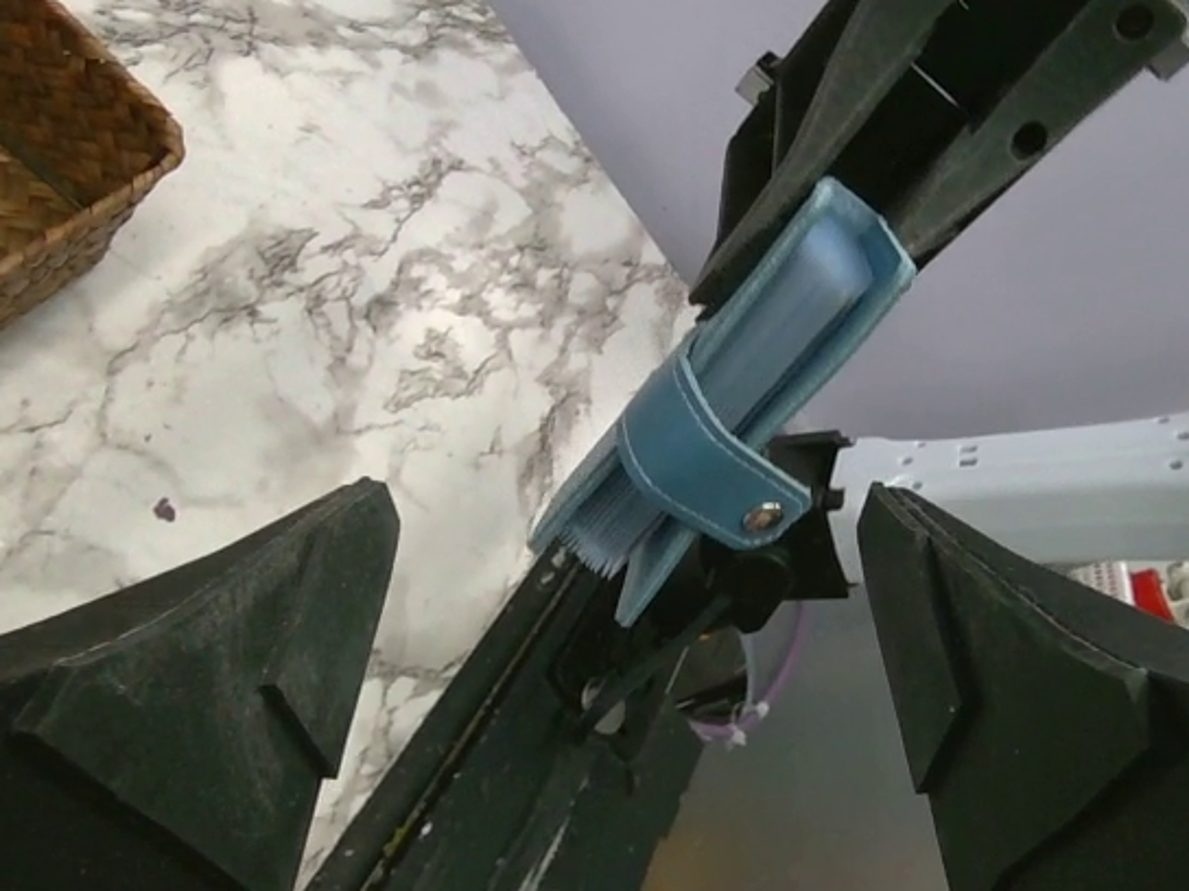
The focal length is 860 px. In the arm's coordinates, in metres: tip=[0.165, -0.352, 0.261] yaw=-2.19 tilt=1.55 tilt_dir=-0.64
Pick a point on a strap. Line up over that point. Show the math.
Strap: at (711, 466)
Going straight down, the gripper lands at: (77, 767)
Gap right in the image ≈ 0.021 m
Gap up in the image ≈ 0.017 m
Image right, in the arm's axes = (cos(yaw), sin(yaw)) = (cos(-2.19), sin(-2.19)) = (-0.580, -0.814)
Image up, in the arm's axes = (-sin(yaw), cos(yaw)) = (0.814, -0.580)
Move = gap right × image right + gap up × image up = 0.021 × (-0.580, -0.814) + 0.017 × (0.814, -0.580) = (0.002, -0.027) m
Goal = tip + move = (0.165, -0.352) + (0.002, -0.027) = (0.167, -0.379) m
Length of the move = √(0.002² + (-0.027)²) = 0.027 m
Lined up before the move (within 0.02 m)? 0.027 ≥ 0.02, so no
